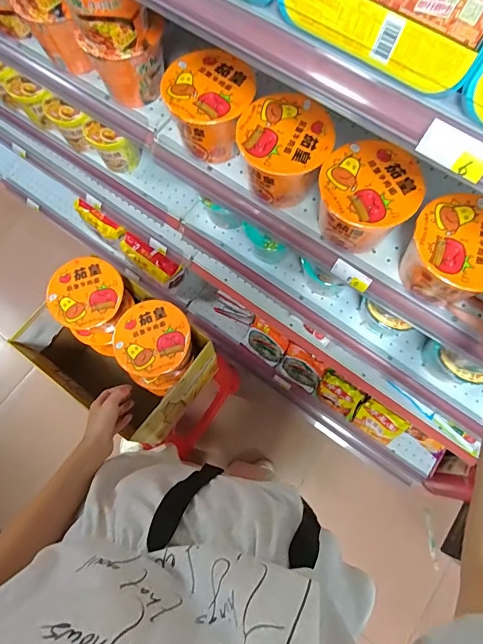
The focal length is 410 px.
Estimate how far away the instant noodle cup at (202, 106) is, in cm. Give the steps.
Endpoints: (211, 48), (211, 163)
Actual size ≈ 17.8 cm
Size in pixels = 163 − 48 = 115 px
Depth = focal length × actual size ÷ size in pixels = 410 × 17.8 ÷ 115 = 63.5 cm
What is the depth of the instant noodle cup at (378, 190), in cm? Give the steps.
Endpoints: (368, 139), (368, 251)
Actual size ≈ 15.9 cm
Size in pixels = 251 − 139 = 112 px
Depth = focal length × actual size ÷ size in pixels = 410 × 15.9 ÷ 112 = 58.2 cm
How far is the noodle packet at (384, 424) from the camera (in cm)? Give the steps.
Endpoints: (358, 405), (401, 434)
Actual size ≈ 15.0 cm
Size in pixels = √((401 − 358)² + (434 − 405)²) = 52 px
Depth = focal length × actual size ÷ size in pixels = 410 × 15.0 ÷ 52 = 118.3 cm
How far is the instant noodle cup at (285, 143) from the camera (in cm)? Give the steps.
Endpoints: (284, 92), (284, 208)
Actual size ≈ 17.1 cm
Size in pixels = 208 − 92 = 116 px
Depth = focal length × actual size ÷ size in pixels = 410 × 17.1 ÷ 116 = 60.4 cm
